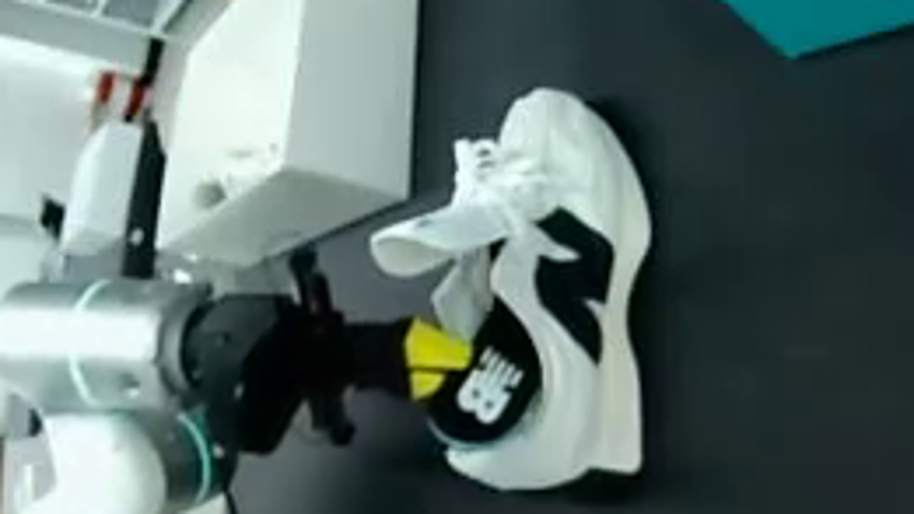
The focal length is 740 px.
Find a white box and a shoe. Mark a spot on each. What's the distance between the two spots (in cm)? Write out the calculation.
White box: pixel (292, 113), depth ≈ 64.5 cm
Shoe: pixel (541, 229), depth ≈ 46.9 cm
Gap in the image plane ≈ 24.0 cm
Depth gap = 64.5 − 46.9 = 17.6 cm
Straight-line distance = √(gap in the image plane² + depth gap²) = √(24.0² + 17.6²) = 29.8 cm
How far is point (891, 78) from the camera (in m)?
0.35
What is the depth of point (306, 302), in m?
0.47
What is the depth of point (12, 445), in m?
3.85
